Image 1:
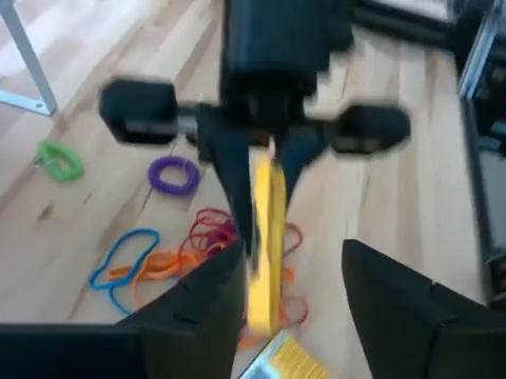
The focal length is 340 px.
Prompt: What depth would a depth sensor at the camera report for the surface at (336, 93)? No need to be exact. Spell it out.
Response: Forty-eight centimetres.

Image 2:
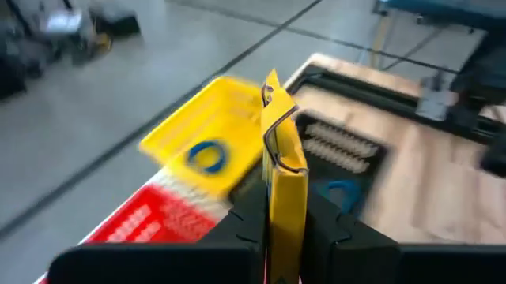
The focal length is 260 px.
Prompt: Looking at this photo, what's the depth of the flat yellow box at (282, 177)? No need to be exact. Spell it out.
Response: Seven centimetres.

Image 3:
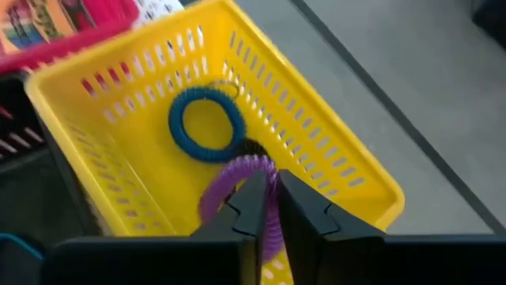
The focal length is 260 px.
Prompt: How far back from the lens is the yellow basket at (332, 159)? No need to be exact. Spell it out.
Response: Fifteen centimetres.

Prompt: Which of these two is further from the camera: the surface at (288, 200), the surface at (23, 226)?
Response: The surface at (23, 226).

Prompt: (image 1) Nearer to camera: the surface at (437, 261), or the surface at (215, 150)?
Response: The surface at (215, 150).

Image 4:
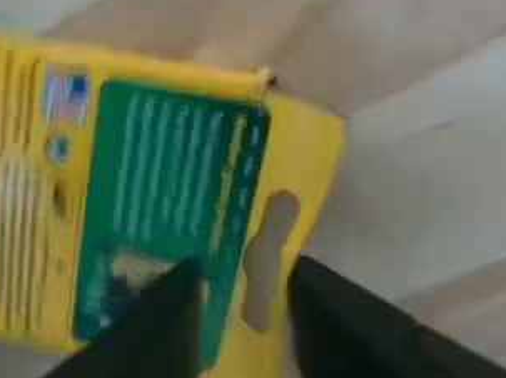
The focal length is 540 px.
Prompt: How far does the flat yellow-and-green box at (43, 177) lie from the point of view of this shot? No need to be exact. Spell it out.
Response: Twelve centimetres.

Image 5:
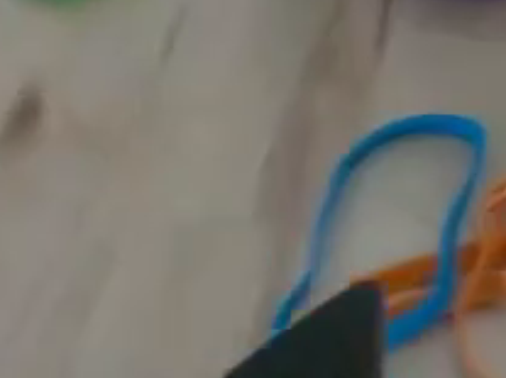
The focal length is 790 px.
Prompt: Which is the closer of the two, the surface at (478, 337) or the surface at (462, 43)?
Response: The surface at (478, 337).

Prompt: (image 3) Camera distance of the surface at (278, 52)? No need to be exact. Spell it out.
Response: Fifteen centimetres.

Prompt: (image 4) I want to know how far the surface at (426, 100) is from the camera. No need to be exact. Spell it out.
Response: Eleven centimetres.

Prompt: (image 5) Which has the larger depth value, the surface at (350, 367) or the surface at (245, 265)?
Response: The surface at (245, 265).

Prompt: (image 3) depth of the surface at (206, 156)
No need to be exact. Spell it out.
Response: Sixteen centimetres.

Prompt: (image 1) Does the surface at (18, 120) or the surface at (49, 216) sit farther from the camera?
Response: The surface at (18, 120).

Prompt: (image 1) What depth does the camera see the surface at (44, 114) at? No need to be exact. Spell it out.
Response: Forty centimetres.

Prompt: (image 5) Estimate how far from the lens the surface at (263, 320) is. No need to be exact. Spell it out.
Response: Seventeen centimetres.

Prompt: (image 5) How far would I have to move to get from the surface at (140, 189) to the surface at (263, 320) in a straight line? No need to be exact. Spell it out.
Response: Four centimetres.

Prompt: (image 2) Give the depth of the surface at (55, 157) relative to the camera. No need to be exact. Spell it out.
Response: One hundred sixty-three centimetres.

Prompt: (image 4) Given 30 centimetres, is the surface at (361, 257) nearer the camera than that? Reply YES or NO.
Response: YES.

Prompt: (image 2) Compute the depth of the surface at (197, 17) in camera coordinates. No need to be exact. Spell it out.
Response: Three hundred twenty-two centimetres.

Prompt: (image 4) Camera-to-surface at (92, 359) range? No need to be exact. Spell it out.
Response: Six centimetres.

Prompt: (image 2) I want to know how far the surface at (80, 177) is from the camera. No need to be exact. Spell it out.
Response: One hundred fifty-one centimetres.

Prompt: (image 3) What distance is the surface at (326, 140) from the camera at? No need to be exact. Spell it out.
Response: Fifteen centimetres.

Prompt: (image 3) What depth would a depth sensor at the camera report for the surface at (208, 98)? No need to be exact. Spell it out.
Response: Seventeen centimetres.

